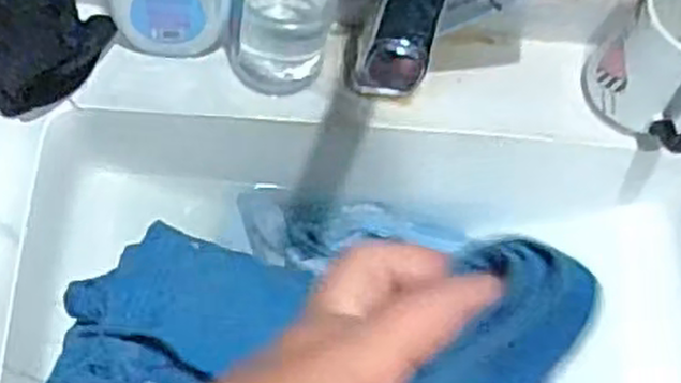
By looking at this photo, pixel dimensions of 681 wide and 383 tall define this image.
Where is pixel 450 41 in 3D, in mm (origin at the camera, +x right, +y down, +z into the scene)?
(85, -120, 734)

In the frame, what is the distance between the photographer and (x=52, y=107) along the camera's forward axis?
0.642m

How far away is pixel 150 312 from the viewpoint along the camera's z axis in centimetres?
37.3

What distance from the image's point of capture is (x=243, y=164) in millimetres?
698

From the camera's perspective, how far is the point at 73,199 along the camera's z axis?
65.5 cm

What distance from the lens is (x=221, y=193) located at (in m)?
0.701

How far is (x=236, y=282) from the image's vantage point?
1.288 ft

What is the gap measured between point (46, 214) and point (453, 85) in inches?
13.37

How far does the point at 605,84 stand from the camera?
0.706 meters

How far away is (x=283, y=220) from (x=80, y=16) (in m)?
0.233

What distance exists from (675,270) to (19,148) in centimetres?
52.1

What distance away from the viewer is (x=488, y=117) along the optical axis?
2.357 feet

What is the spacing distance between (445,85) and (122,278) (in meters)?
0.388

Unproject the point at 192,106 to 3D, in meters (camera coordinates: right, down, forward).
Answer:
(-0.121, -0.067, 0.681)

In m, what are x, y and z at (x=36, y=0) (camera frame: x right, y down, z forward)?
(-0.233, -0.145, 0.637)

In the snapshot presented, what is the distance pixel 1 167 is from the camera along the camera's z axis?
616 mm

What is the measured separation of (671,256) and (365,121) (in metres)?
0.264

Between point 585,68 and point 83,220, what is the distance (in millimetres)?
417
